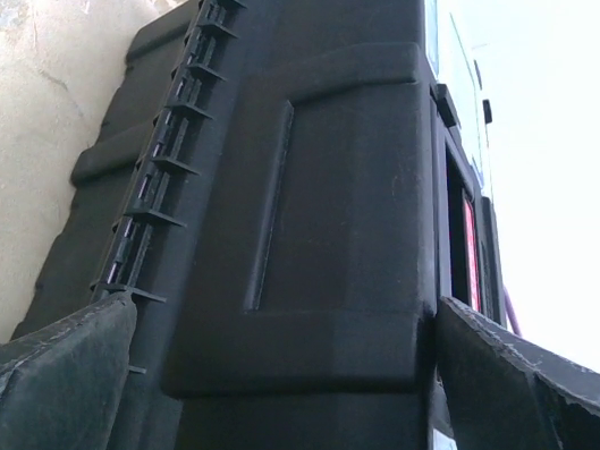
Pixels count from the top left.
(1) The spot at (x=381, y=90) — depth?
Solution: ~18.5 cm
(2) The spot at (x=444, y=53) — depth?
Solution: ~22.4 cm
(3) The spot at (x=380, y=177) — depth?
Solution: ~16.6 cm
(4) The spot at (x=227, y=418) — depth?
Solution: ~15.2 cm
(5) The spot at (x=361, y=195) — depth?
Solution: ~16.6 cm
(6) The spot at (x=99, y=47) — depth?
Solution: ~32.5 cm
